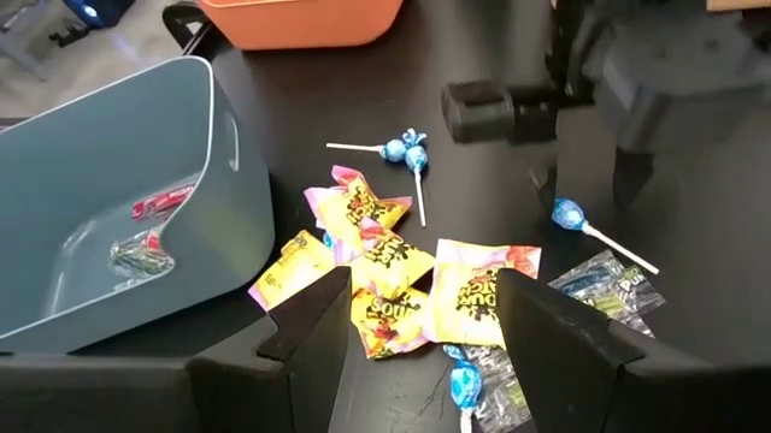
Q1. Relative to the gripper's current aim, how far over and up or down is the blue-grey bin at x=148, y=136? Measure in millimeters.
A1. 246 mm to the left; 4 mm up

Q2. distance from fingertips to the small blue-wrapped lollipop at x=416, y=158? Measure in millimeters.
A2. Around 247 mm

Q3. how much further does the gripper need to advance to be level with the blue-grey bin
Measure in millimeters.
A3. Around 287 mm

